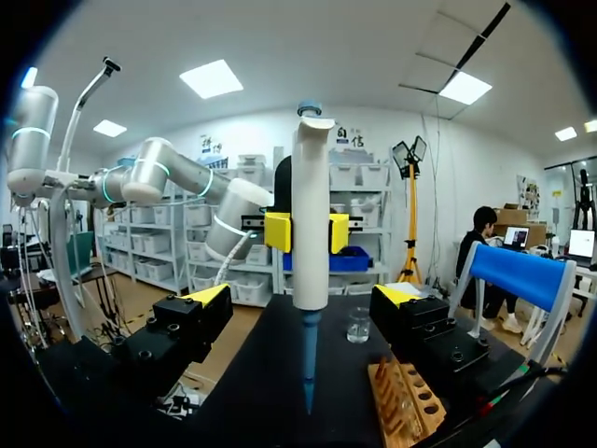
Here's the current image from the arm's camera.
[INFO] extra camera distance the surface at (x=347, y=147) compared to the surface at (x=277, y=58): 3.0 feet
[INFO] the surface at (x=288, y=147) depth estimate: 8.2 feet
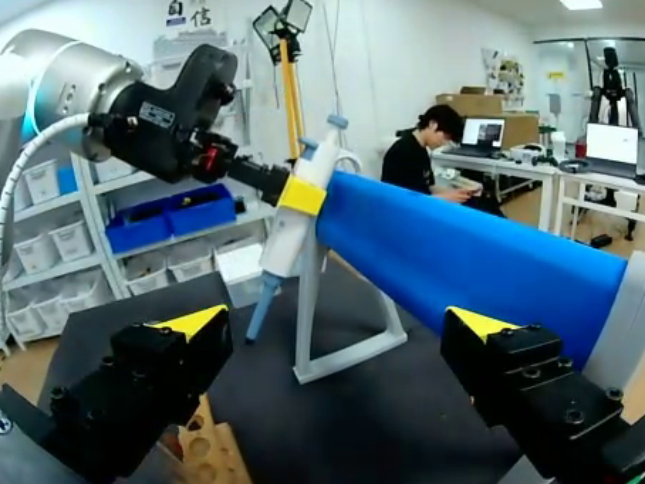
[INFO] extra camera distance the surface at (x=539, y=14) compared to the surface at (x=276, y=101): 1.8 feet
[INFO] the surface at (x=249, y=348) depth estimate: 1.5 feet
